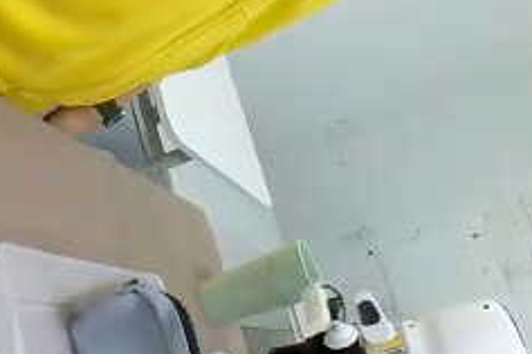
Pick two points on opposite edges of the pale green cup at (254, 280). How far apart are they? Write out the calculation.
Physical size: about 7.6 cm
Edge pixels: (247, 263), (268, 312)
Size in the image = sqrt((268 - 247)^2 + (312 - 263)^2) = 53 px
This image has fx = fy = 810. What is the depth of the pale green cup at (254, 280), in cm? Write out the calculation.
Distance from the camera = focal length * physical size / size in the image = 810 * 7.6 / 53 = 116.2 cm
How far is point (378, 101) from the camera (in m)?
3.209
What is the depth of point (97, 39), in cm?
74.8
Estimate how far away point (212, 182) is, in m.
1.662
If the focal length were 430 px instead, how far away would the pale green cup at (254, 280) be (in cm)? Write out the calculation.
Distance from the camera = focal length * physical size / size in the image = 430 * 7.6 / 53 = 61.7 cm
